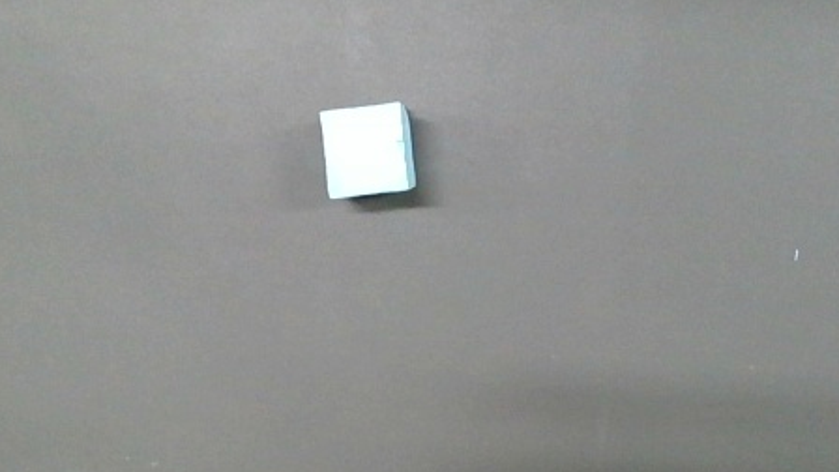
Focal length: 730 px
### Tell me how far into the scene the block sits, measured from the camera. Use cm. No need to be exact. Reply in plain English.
The block has a depth from the camera of 51cm.

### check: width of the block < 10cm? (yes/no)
Yes.

